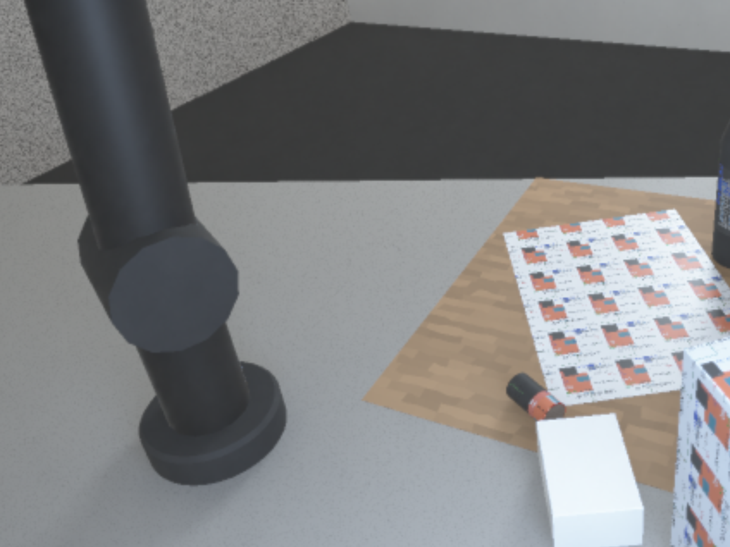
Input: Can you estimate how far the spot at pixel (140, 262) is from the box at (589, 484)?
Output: 356 mm
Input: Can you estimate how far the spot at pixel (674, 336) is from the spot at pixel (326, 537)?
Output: 371 mm
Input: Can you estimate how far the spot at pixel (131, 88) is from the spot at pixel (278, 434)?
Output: 326 mm
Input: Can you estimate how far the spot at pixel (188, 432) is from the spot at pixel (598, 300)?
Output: 418 mm
